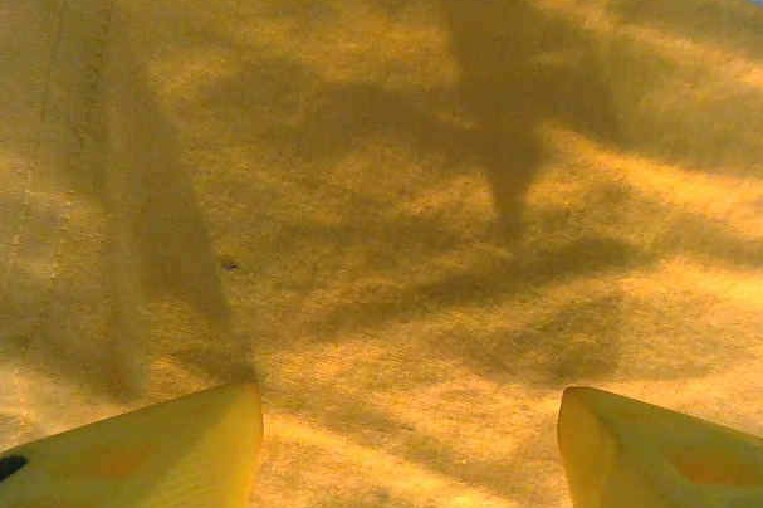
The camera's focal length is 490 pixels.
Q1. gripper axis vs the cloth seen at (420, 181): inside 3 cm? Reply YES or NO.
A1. NO

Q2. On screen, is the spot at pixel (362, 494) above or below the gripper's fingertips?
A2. below

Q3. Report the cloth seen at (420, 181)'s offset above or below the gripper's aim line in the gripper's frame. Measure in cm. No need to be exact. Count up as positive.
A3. 4

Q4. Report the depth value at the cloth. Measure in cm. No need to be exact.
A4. 9

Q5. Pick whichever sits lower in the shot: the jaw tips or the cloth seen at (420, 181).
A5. the jaw tips

